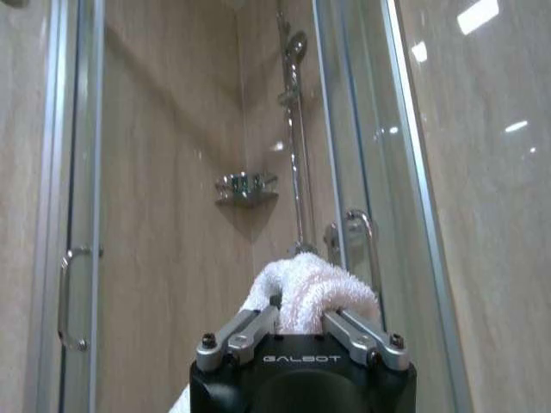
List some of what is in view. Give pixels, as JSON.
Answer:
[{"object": "towel", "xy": [311, 290]}]

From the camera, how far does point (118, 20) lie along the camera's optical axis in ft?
3.732

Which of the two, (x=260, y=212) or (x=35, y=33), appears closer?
(x=35, y=33)

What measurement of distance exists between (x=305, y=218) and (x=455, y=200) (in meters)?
0.533

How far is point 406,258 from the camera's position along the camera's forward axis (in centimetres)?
87.6

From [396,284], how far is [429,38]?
0.598 m

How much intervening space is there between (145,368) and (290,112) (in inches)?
37.22

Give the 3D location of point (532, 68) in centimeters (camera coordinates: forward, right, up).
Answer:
(70.8, 64.9, 26.9)

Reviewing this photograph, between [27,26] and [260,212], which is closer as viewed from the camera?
[27,26]

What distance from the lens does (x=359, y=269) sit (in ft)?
1.815

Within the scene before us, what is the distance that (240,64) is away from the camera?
1572mm

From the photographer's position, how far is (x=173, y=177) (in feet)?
3.903

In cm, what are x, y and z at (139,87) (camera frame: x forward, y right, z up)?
(115.0, -56.3, 37.9)

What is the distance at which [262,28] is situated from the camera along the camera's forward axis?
1.453 metres

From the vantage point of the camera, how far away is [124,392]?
36.04 inches

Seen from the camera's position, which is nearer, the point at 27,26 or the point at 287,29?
the point at 27,26

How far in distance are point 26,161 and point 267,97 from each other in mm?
941

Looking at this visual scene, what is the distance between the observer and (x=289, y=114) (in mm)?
1250
